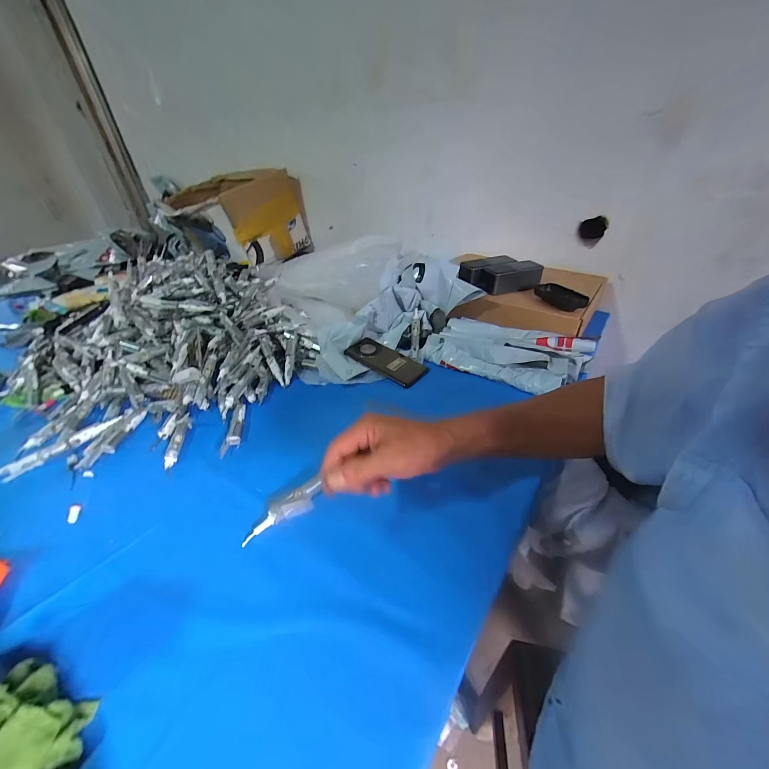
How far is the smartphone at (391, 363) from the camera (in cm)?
66.7
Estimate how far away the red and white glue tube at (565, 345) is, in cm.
62.1
